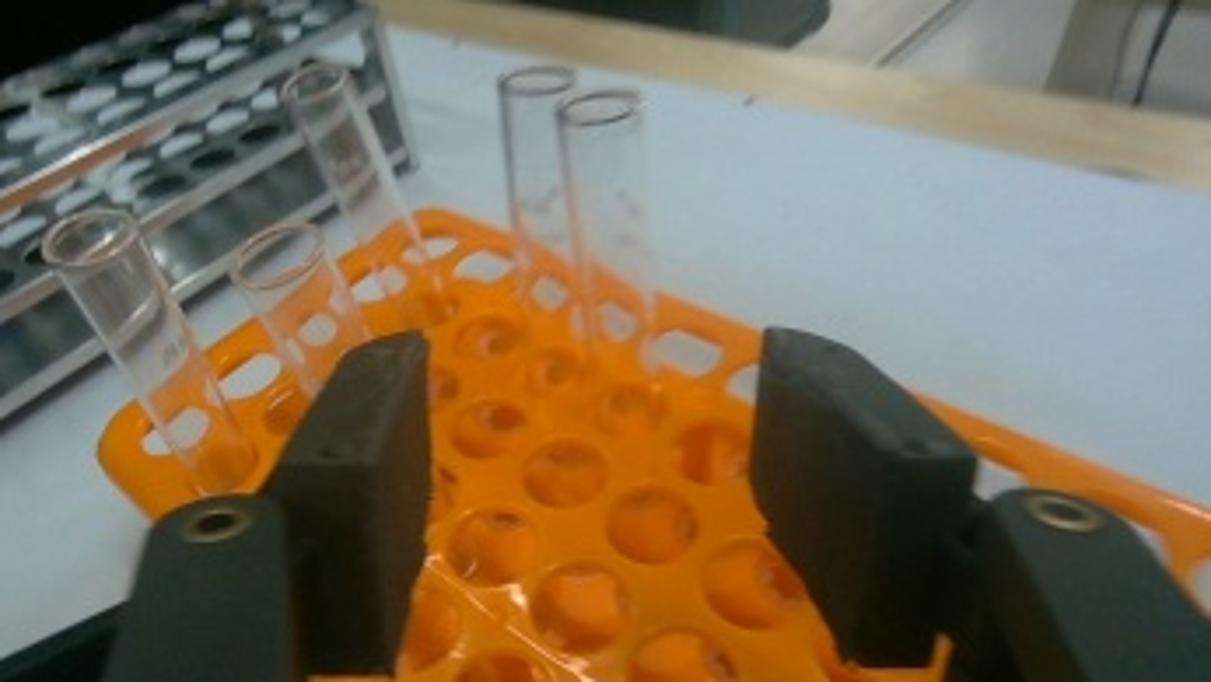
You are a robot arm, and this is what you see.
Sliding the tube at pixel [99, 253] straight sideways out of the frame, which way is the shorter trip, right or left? left
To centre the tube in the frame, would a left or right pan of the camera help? left
